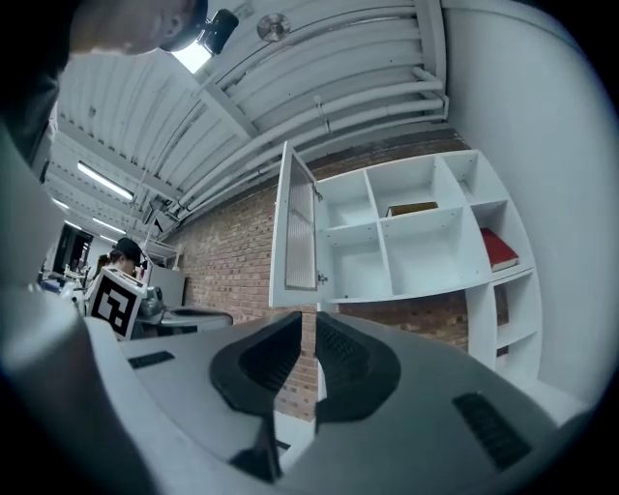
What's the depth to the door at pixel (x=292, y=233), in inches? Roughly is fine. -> 19 in
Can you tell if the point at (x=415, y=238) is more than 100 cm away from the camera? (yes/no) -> no
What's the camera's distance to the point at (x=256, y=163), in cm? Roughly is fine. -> 132 cm
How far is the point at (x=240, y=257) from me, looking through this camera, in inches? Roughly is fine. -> 53 in
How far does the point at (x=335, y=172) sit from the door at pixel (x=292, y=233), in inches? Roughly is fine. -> 37 in
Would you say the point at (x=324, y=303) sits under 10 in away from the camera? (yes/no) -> no
